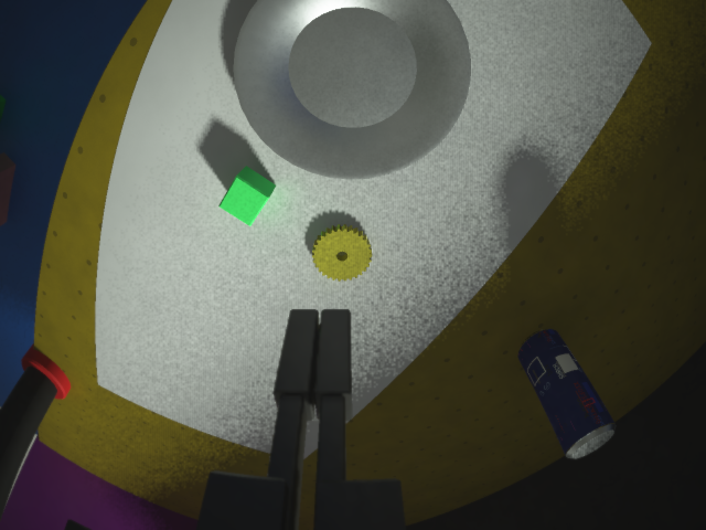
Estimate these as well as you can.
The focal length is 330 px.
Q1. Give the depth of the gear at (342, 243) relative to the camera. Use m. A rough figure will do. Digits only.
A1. 0.23

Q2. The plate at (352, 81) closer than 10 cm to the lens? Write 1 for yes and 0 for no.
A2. 0

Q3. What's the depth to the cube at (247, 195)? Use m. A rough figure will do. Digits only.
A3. 0.19

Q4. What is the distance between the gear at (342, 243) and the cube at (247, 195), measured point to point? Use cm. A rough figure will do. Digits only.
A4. 7

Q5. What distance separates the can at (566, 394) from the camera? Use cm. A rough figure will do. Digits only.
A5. 23

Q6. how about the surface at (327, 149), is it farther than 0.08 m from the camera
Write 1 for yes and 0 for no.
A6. 1

